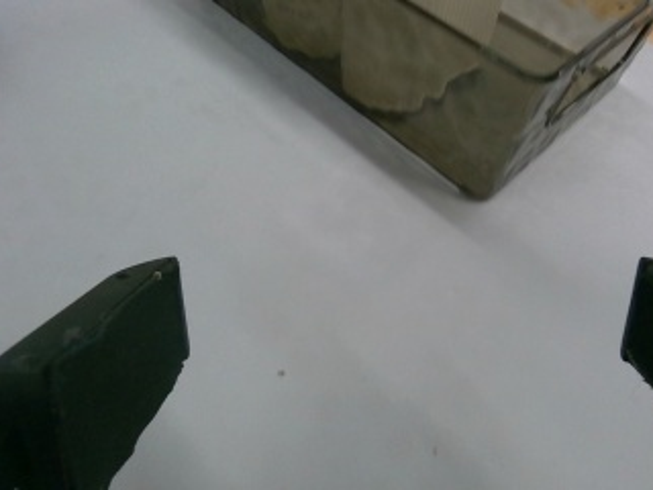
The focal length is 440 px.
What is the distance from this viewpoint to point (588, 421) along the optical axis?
0.165m

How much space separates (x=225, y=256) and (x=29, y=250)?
86 mm

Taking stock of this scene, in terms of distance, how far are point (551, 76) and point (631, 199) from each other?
110mm

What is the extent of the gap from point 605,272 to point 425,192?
0.093m

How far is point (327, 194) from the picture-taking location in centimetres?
22.1

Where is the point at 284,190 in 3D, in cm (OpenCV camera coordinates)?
(-2.0, -2.7, 22.2)

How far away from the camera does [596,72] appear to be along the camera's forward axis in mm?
195

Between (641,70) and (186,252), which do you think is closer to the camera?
(186,252)

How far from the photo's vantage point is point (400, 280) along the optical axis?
0.196 m

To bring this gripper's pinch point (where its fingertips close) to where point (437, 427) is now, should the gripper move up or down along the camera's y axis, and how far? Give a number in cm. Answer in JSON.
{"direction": "down", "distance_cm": 6.1}

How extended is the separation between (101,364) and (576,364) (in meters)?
0.179

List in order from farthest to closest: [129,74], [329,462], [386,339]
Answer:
[129,74], [386,339], [329,462]

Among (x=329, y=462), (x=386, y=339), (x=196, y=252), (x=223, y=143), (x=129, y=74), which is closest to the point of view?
(x=329, y=462)

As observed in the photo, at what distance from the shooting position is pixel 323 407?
0.557ft

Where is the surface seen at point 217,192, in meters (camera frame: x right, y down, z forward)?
(-0.053, -0.025, 0.222)

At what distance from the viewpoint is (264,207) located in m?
0.217

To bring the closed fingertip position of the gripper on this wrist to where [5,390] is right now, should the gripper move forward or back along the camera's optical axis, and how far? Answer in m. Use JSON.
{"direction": "back", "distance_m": 0.053}

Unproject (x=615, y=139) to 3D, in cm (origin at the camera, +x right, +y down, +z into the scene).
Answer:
(16.6, -6.1, 24.1)

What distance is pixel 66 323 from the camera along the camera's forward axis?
6.8 cm

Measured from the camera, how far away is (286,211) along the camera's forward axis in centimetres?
21.6

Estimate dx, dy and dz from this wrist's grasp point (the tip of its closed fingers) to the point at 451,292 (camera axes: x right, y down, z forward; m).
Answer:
(0.037, 0.013, 0.082)

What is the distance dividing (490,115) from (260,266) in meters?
0.117

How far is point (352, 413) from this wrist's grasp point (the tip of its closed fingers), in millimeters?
80

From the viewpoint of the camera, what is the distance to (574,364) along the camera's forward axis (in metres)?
0.176

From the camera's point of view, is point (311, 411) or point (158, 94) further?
point (158, 94)

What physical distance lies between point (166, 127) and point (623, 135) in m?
0.258
